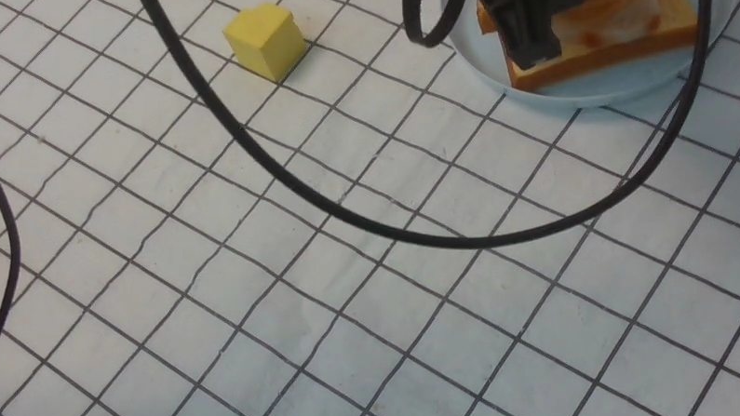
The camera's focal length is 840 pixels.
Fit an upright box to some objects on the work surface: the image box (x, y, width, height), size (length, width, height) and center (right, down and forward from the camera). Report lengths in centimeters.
yellow cube: [224, 3, 82, 79], [4.0, 3.7, 3.5], [-7.1, -11.2, 59.6] cm

